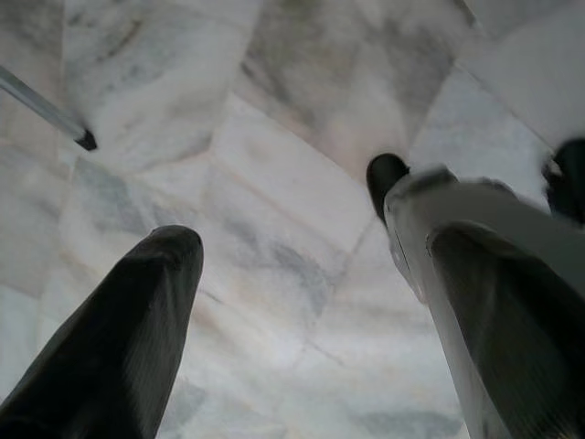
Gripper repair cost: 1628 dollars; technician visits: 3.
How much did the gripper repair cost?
The gripper repair cost 1628 dollars.
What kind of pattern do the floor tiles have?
Grey and tan marbled veining
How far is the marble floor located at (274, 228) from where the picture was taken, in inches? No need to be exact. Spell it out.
twenty-five inches
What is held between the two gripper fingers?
Nothing
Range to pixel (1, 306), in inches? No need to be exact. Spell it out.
thirty inches
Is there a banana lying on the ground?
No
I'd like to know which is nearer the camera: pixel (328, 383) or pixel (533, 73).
pixel (533, 73)
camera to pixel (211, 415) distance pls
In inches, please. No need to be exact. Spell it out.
twenty-eight inches
